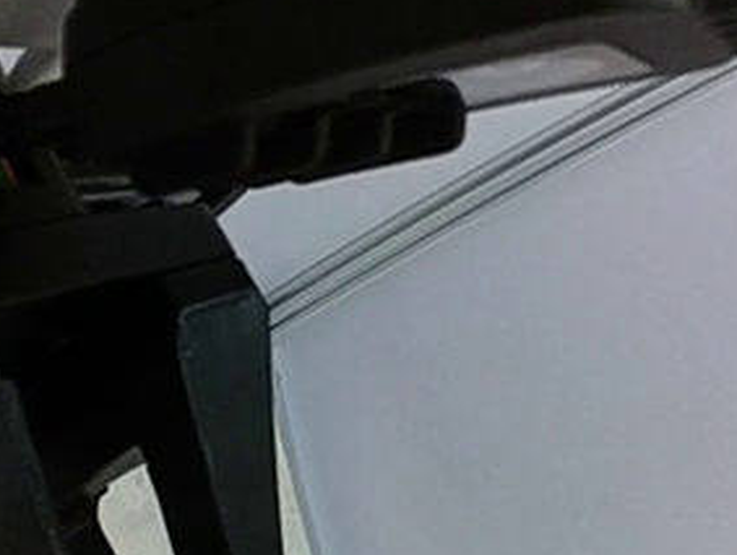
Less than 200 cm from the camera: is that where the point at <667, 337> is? Yes.
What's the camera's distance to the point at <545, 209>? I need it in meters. 0.815
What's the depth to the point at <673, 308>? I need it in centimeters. 71.6
